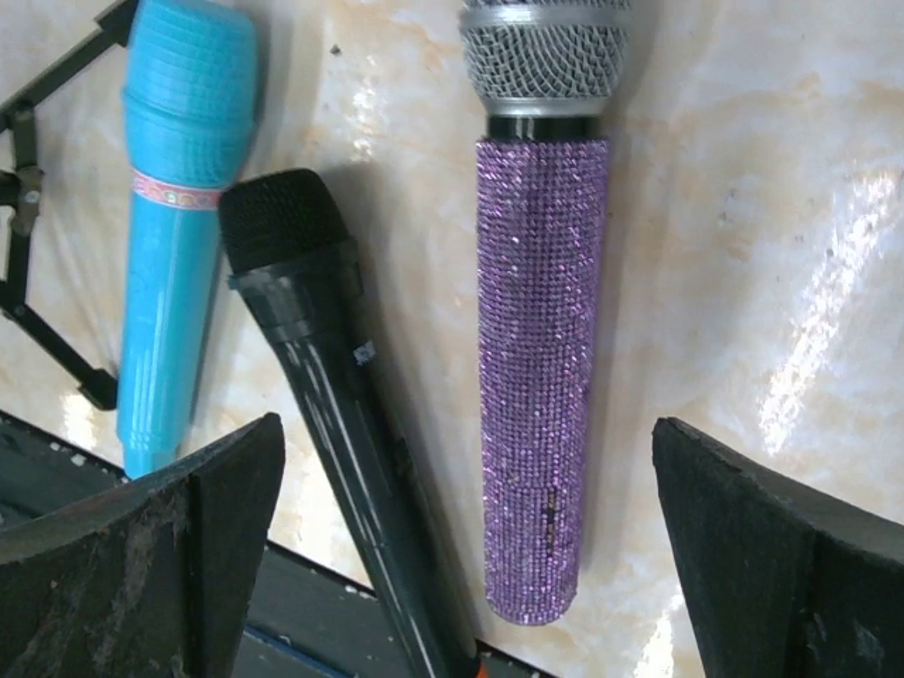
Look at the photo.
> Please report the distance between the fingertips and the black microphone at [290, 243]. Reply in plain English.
Straight-line range from the fingertips to the black microphone at [290, 243]: 4.1 inches.
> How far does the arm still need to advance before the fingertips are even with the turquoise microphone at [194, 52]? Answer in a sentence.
Projected onto the approach axis, the distance from the fingertips to the turquoise microphone at [194, 52] comes to 5.0 inches.
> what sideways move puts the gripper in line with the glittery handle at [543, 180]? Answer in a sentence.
Seen from the wrist camera, the glittery handle is offset from the fingertips by 0.8 inches to the right.
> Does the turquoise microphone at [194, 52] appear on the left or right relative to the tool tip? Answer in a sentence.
With respect to the fingers, the turquoise microphone at [194, 52] is located on the left.
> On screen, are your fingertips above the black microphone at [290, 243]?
No.
